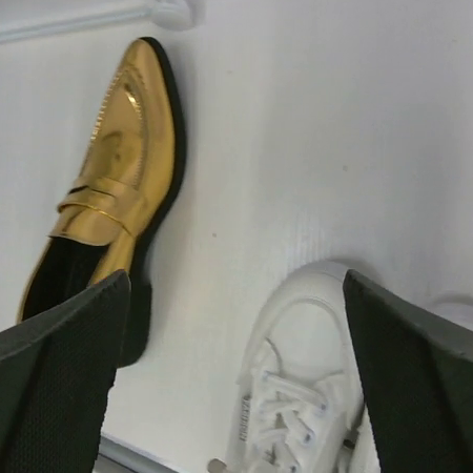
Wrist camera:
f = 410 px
Q: Sweeping the white sneaker at column 301, row 394 away from the gold shoe at column 121, row 197 means moving it which way in the image, right or left?
A: right
Q: Suppose someone rolled the white sneaker at column 301, row 394 directly at the gold shoe at column 121, row 197. Would it head toward the left or right of the photo?
A: left
Q: Scanning this photo from top to bottom, which of the white sneaker at column 301, row 394 or the gold shoe at column 121, row 197 do you reach last?
A: the white sneaker
